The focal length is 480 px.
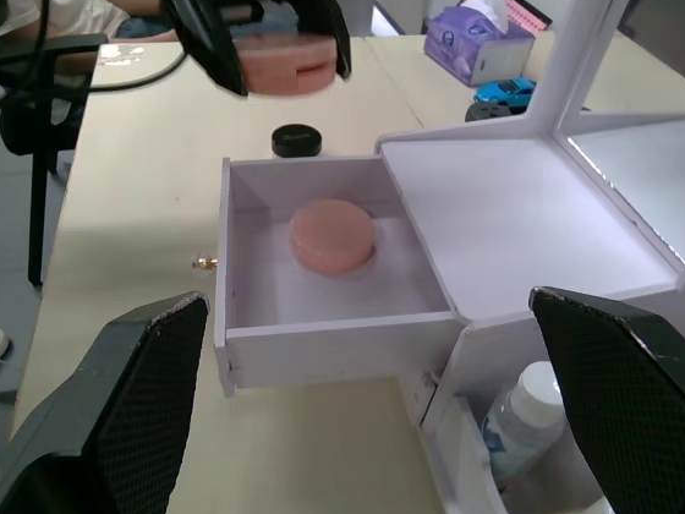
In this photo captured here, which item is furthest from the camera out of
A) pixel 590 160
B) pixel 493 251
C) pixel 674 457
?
pixel 590 160

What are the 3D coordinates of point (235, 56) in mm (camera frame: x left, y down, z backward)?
(46, -85, -203)

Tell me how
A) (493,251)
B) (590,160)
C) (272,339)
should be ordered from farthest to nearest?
1. (590,160)
2. (493,251)
3. (272,339)

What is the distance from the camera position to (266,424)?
0.997 feet

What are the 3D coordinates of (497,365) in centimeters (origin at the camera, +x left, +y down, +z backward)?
(-7.7, 5.4, -24.1)

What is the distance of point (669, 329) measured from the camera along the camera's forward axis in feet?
0.241

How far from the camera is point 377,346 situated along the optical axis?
0.769ft

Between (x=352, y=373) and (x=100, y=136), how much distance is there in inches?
16.72

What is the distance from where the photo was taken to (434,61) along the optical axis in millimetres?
711

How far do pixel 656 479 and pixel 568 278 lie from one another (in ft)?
0.626

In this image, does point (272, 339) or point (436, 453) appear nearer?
point (272, 339)

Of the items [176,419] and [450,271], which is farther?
[450,271]

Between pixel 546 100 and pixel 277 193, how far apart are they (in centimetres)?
19.4

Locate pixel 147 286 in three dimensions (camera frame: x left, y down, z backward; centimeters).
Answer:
(15.5, 2.4, -37.4)

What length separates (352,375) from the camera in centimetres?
25.1

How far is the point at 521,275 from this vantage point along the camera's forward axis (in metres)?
0.243

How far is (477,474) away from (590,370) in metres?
0.179

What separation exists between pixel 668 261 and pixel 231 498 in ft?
0.890

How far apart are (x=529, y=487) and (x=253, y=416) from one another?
0.556ft

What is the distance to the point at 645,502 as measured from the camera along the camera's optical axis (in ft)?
0.230

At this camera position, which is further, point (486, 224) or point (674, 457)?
point (486, 224)

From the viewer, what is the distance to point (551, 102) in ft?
1.084

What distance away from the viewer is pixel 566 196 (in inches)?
11.67
